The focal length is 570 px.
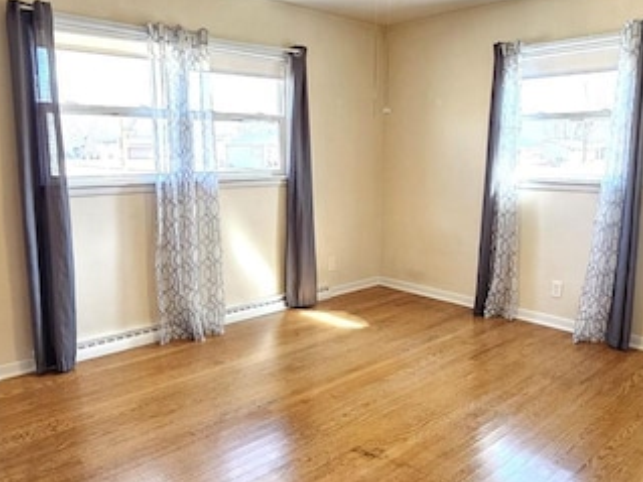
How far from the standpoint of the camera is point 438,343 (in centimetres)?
385

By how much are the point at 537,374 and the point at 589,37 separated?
2240 mm

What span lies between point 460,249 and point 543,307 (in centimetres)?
84

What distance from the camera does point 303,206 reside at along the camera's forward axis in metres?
4.46

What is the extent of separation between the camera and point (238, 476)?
7.71ft

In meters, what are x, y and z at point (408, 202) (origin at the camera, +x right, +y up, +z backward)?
(0.79, 0.35, -5.13)

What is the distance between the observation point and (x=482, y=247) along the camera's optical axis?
14.4 feet

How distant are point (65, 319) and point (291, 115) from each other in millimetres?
2156

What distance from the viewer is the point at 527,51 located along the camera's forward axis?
405 cm

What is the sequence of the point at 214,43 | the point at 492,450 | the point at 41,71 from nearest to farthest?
the point at 492,450 → the point at 41,71 → the point at 214,43

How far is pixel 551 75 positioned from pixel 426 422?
105 inches

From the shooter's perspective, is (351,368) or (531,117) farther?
(531,117)

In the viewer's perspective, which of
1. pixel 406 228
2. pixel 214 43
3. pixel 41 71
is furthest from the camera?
pixel 406 228

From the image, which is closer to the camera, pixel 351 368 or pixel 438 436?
pixel 438 436

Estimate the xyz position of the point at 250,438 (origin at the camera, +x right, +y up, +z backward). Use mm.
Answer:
(-324, -911, -2643)

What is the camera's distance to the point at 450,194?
4781 mm

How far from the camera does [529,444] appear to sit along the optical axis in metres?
2.58

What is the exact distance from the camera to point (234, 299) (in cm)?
436

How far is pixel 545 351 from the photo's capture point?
12.1 ft

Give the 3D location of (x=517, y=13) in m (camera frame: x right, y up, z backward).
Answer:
(1.44, 1.67, -4.12)

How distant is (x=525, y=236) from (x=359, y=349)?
1.59m

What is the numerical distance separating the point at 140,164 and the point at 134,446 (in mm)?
1834

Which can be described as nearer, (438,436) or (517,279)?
(438,436)
